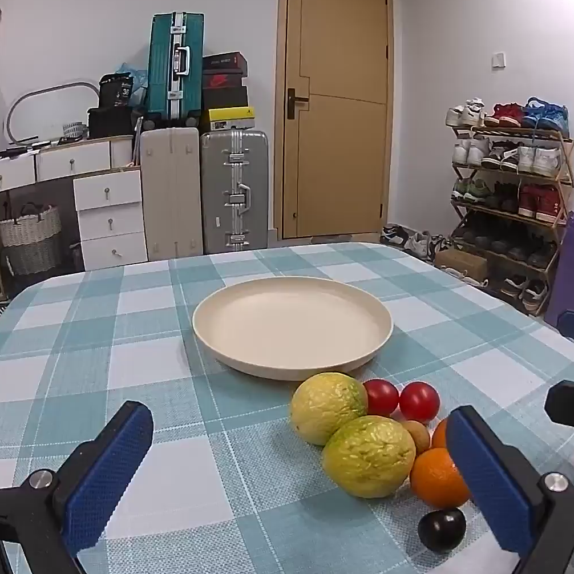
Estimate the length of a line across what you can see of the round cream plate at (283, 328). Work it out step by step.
True span ≈ 21.1 cm
Edge pixels: (193, 328), (392, 328)
Span in the image = 392 - 193 = 199 px
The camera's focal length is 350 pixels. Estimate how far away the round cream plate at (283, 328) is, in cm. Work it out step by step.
Depth = focal length * true span / span in the image = 350 * 21.1 / 199 = 37.1 cm
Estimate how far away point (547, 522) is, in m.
0.046
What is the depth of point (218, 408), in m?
0.285
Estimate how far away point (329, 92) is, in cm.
231.2
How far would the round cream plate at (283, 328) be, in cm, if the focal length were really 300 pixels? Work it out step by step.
Depth = focal length * true span / span in the image = 300 * 21.1 / 199 = 31.8 cm
